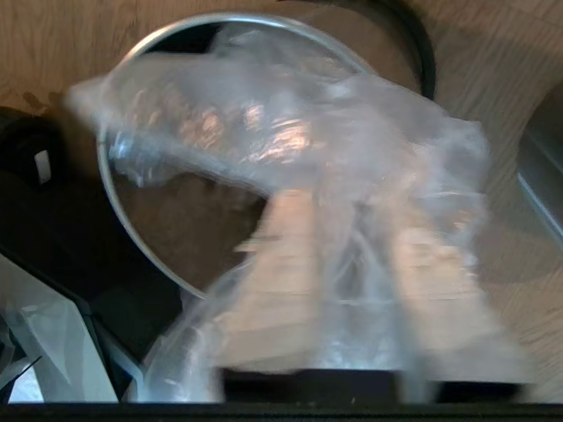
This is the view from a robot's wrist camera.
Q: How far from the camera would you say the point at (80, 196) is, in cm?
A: 56.1
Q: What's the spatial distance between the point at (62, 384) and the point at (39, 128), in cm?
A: 36.4
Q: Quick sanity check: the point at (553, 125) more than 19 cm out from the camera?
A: Yes
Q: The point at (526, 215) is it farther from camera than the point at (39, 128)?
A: No
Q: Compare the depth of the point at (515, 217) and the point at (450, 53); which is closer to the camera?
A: point at (450, 53)
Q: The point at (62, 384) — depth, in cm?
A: 53.8
